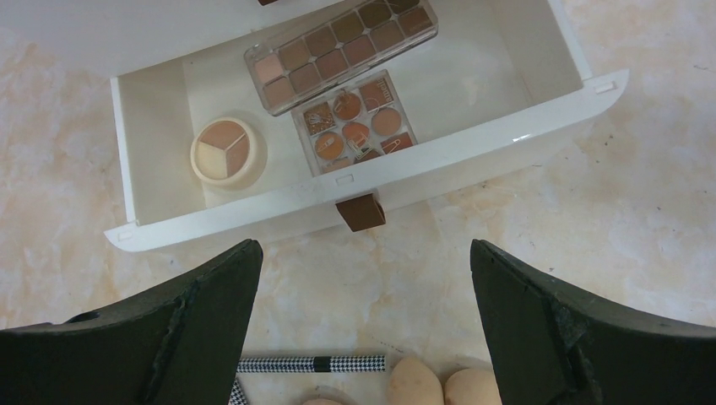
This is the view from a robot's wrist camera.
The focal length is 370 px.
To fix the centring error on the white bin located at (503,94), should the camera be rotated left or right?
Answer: right
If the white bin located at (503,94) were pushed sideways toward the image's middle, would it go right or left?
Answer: left
